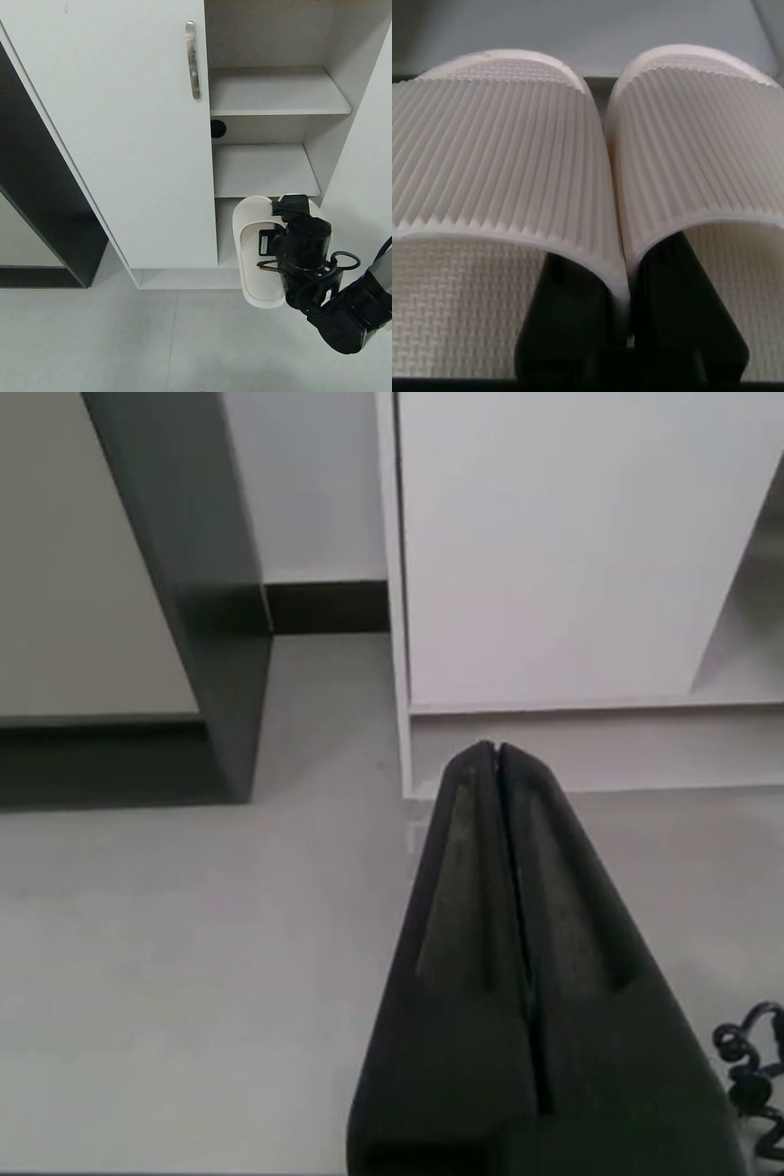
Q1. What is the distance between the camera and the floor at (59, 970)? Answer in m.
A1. around 0.675 m

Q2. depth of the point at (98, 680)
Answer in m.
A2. around 0.624 m

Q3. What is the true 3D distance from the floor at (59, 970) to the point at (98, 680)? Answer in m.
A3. around 0.265 m

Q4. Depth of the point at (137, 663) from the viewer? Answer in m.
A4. around 0.609 m

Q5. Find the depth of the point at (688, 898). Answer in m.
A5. around 0.684 m

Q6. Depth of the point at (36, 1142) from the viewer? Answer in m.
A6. around 0.587 m

